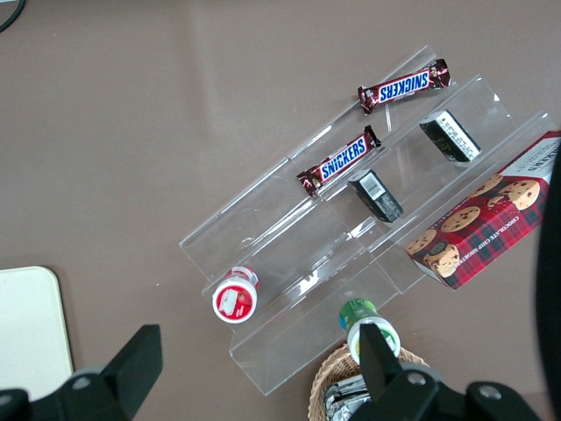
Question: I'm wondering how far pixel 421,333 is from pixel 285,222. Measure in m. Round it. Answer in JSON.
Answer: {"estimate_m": 0.31}

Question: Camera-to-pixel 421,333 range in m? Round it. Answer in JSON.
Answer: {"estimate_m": 0.61}

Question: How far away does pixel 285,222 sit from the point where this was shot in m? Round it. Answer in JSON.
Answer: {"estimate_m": 0.58}

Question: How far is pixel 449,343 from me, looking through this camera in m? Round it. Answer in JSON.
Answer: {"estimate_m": 0.61}

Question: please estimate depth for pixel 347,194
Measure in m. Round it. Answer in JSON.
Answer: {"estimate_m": 0.59}

